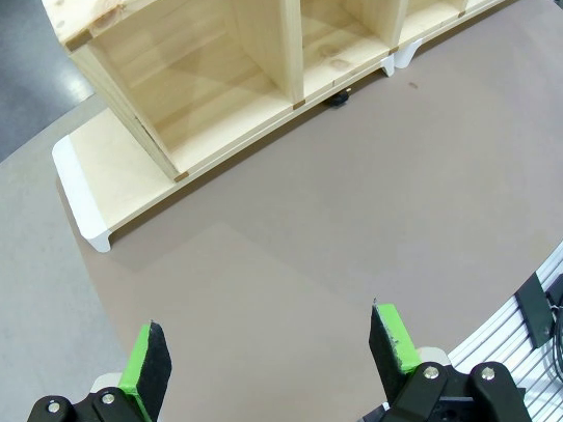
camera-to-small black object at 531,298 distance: 52.2 cm
